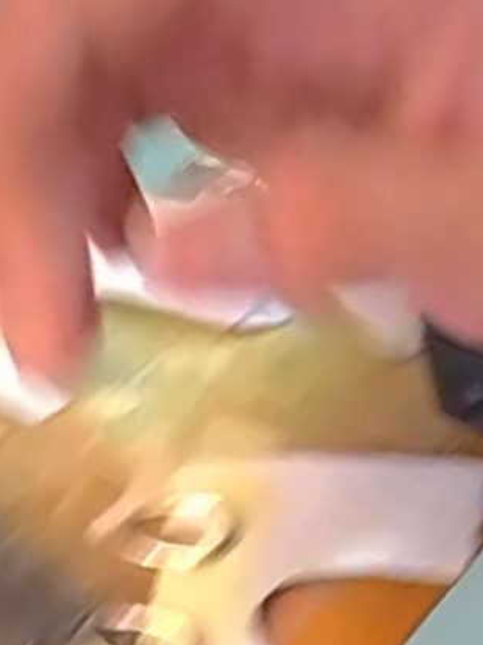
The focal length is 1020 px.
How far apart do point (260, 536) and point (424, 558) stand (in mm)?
50

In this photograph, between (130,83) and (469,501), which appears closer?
(130,83)

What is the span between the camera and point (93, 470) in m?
0.301

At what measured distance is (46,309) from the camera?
157 millimetres

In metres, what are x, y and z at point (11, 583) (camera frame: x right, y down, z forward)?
(-0.066, 0.075, 0.284)

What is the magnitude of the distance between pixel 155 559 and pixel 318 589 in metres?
0.048

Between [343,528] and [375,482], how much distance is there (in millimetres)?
17

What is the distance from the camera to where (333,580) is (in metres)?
0.291

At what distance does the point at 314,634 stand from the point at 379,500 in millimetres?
46

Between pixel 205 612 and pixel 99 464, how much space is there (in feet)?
0.184

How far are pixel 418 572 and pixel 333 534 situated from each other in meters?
0.028

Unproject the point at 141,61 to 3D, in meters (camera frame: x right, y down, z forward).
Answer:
(-0.014, -0.034, 0.145)

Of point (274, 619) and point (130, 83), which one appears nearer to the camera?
point (130, 83)

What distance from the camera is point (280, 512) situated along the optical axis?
29.6 cm

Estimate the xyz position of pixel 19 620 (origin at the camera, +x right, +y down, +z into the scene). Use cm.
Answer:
(-6.3, 8.4, 27.7)

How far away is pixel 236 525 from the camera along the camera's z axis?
291 mm

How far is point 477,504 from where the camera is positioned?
0.304 meters

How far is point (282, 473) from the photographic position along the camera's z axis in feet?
0.983

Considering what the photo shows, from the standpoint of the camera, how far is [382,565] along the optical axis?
0.970 feet

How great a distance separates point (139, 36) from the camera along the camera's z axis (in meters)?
0.143
